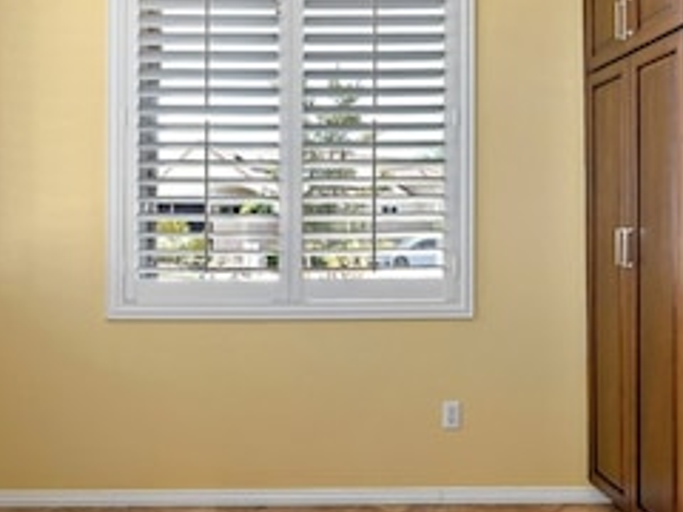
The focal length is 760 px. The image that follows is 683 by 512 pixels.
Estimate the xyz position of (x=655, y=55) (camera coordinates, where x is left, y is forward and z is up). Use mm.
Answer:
(-1096, 2706, 714)

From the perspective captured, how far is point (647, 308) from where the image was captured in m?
2.86

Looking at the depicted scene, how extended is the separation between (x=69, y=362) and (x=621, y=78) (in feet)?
8.39

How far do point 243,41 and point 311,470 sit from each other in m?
1.89

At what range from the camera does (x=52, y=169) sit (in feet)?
10.4

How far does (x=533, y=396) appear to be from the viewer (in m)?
3.42

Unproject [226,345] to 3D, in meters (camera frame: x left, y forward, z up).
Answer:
(0.51, 3.29, -0.38)

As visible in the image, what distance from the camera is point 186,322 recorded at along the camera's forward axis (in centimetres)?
327

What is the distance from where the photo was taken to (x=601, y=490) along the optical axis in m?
3.32

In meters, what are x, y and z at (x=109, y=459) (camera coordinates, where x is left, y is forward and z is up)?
(1.02, 3.27, -0.87)

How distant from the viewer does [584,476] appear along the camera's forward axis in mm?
3440

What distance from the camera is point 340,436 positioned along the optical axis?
336 cm

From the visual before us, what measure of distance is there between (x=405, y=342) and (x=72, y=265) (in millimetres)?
1487

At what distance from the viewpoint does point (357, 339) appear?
11.0ft

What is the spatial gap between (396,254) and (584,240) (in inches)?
32.6

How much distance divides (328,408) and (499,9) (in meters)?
1.89

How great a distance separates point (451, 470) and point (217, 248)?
1.40m

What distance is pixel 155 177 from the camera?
3200mm
